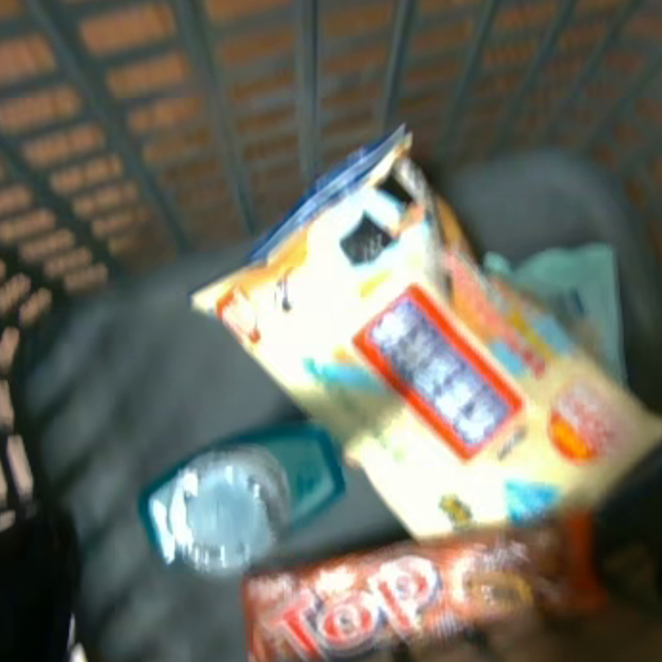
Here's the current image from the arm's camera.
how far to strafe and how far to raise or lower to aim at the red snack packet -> Right: 2.2 cm, then down: 17.4 cm
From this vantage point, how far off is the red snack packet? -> ~29.6 cm
